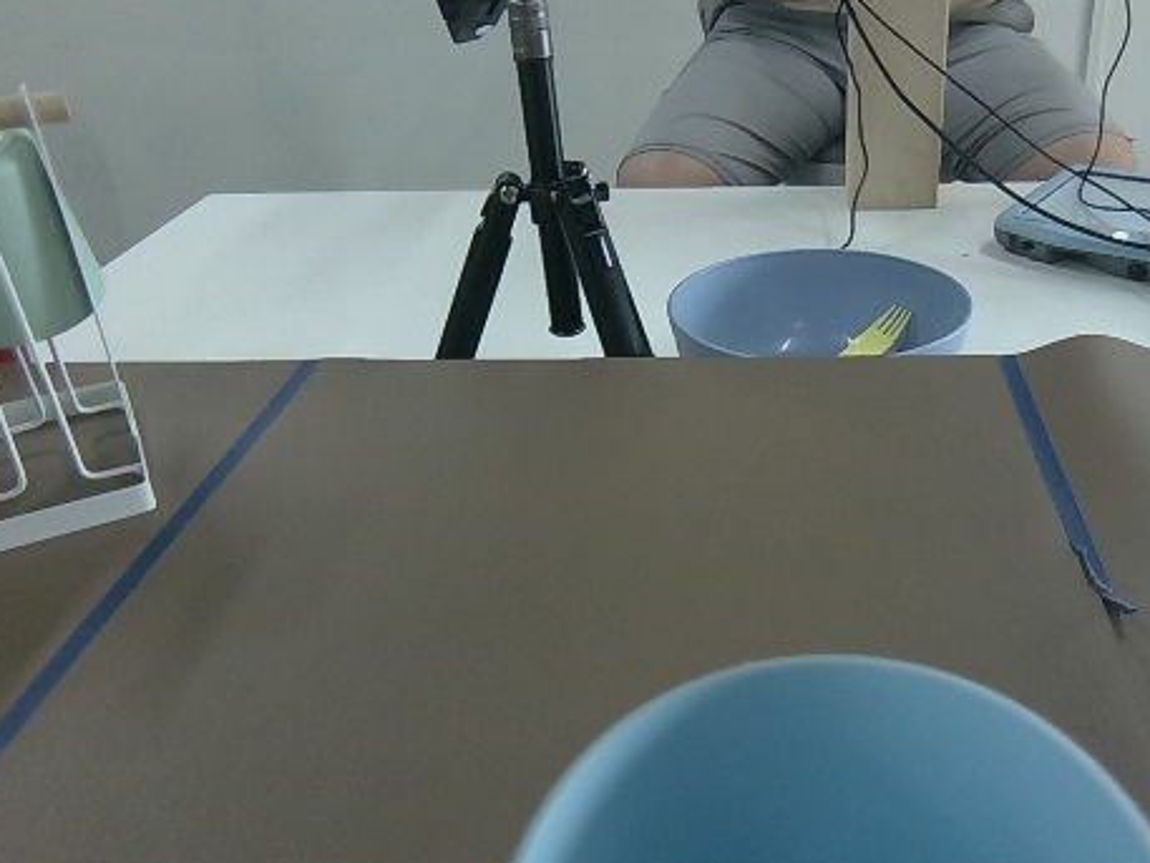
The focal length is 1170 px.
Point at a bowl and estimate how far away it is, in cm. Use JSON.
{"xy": [796, 300], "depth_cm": 82.4}
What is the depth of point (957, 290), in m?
0.764
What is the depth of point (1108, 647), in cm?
43.6
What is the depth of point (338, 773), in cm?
38.8
